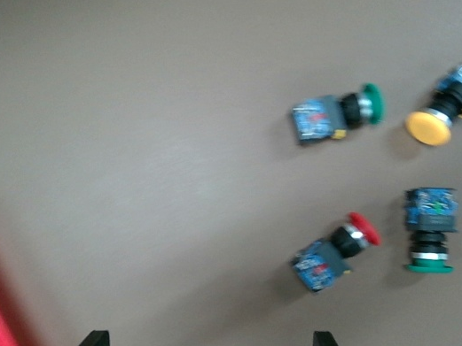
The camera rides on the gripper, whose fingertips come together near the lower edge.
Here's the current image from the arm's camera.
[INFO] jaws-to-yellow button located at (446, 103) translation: Right: 20.2cm, up: 14.4cm, forward: 15.8cm
